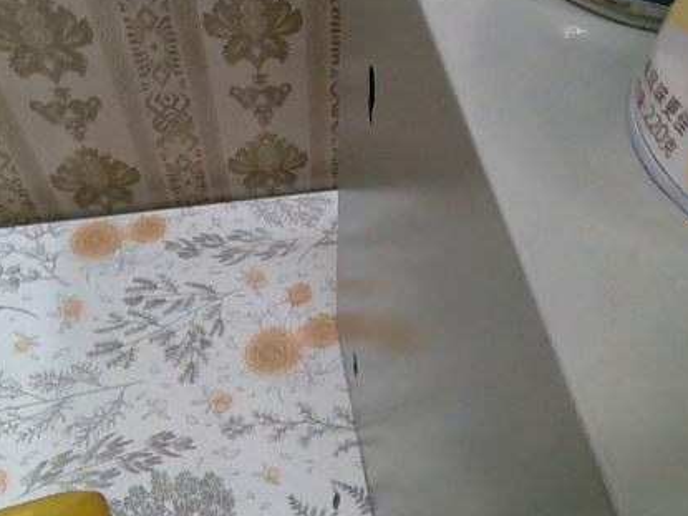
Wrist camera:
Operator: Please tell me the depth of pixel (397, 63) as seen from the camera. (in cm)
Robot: ~19.5 centimetres
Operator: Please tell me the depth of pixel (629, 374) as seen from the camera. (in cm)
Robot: ~10.2 centimetres
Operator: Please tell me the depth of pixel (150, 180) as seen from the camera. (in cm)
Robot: ~57.8 centimetres
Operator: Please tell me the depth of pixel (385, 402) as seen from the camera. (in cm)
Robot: ~30.0 centimetres
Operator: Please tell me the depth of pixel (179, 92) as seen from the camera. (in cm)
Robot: ~51.2 centimetres
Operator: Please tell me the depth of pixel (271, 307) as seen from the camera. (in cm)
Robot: ~52.0 centimetres
